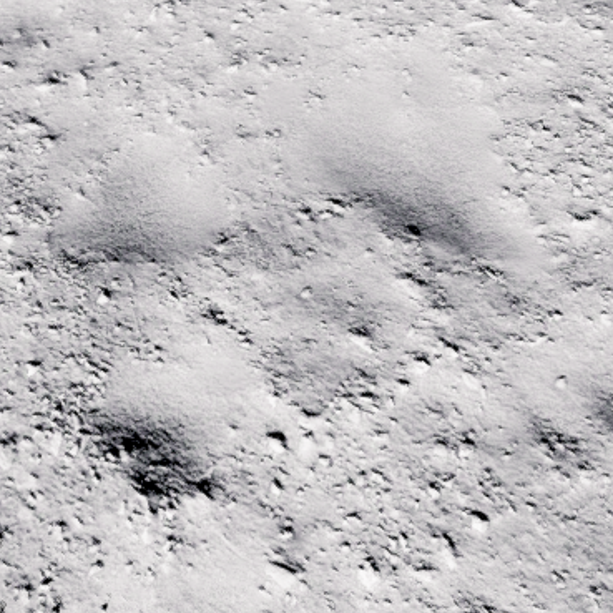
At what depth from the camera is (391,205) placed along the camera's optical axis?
3.21 meters

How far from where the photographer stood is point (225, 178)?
319 centimetres

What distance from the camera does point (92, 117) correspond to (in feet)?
10.8

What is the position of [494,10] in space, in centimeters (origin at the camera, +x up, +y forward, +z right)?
(213, 386, 132)

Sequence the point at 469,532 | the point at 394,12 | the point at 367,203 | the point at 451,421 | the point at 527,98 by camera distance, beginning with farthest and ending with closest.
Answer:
the point at 394,12, the point at 527,98, the point at 367,203, the point at 451,421, the point at 469,532

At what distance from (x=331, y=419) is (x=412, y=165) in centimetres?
164

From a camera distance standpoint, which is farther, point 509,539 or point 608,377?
point 608,377

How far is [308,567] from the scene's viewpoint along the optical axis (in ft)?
8.09

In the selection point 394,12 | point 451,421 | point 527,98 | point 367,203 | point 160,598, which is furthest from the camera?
point 394,12

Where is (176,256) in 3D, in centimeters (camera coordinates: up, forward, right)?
(29, 297, -76)

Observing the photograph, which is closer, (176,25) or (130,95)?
(130,95)

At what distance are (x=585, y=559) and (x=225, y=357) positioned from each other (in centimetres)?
181

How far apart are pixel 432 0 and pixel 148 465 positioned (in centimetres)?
369

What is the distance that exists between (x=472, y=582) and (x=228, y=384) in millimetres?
1354

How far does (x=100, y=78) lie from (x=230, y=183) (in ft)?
4.27

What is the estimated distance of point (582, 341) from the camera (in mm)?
2991

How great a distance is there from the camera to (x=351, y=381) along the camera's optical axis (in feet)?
9.16

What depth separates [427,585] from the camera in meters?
2.49

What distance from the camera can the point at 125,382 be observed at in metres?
2.68

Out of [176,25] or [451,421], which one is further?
[176,25]

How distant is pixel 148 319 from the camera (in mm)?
2812

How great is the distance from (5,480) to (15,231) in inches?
55.2

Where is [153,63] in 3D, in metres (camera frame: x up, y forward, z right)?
(1.73, 3.51, -1.09)
